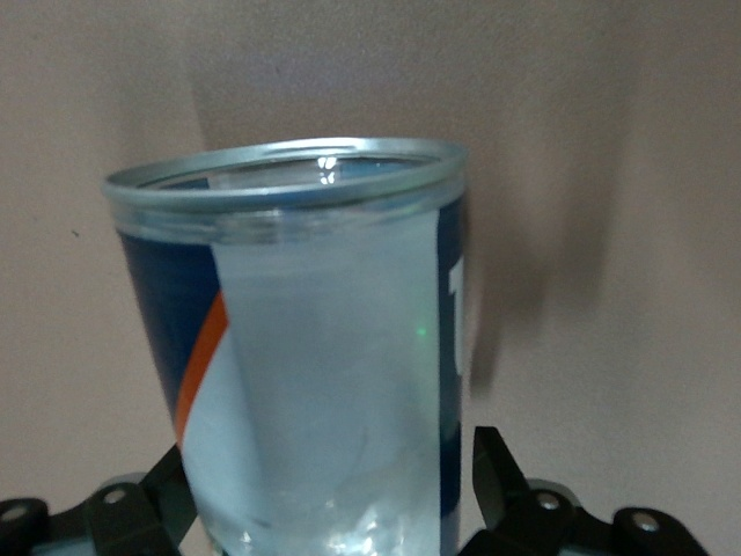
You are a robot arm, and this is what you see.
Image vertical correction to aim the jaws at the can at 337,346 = up
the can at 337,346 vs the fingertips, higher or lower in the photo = higher
